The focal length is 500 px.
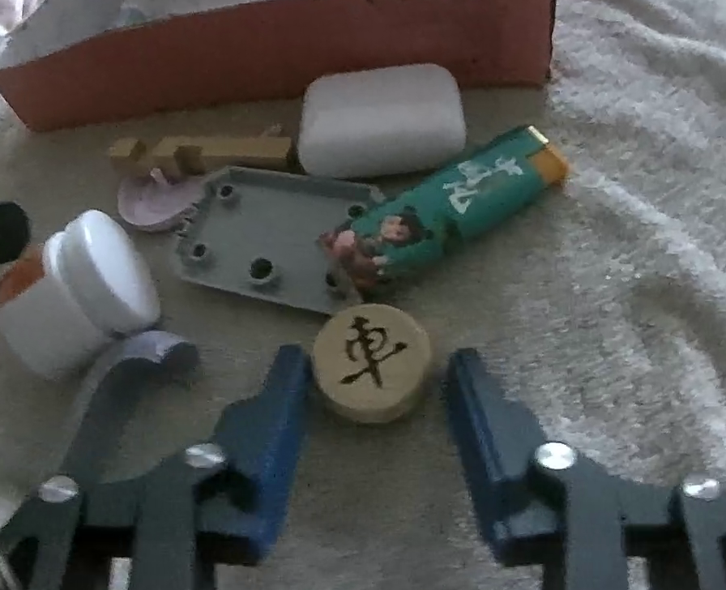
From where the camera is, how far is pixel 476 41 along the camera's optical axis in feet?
0.501

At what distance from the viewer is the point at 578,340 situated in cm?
12.4

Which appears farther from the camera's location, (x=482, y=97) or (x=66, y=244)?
(x=482, y=97)

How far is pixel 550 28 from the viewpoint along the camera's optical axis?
0.476 ft

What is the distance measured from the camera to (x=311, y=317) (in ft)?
0.471

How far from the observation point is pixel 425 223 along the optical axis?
0.135 meters

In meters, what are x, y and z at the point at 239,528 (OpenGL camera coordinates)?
(-0.019, -0.037, -0.071)

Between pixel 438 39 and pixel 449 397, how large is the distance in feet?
0.389

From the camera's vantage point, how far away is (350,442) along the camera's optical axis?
125mm

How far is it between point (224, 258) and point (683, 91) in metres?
0.182

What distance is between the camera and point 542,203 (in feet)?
0.474

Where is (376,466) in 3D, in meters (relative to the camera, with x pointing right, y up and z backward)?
(0.003, -0.044, -0.121)

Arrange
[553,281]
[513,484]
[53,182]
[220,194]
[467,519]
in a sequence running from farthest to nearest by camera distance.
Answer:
[53,182] > [220,194] > [553,281] > [467,519] > [513,484]

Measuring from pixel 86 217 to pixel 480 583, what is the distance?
144mm

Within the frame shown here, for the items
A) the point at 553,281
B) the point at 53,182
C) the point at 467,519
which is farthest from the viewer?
the point at 53,182

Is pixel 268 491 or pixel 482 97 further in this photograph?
pixel 482 97

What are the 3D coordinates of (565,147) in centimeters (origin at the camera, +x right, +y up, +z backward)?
(6.9, 4.8, -15.2)

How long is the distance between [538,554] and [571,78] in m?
0.166

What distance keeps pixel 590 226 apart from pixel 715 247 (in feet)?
0.140

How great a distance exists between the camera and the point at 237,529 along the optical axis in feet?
0.232

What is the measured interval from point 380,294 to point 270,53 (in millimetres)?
102

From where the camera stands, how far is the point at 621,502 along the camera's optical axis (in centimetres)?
7.0

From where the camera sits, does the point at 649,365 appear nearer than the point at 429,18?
Yes
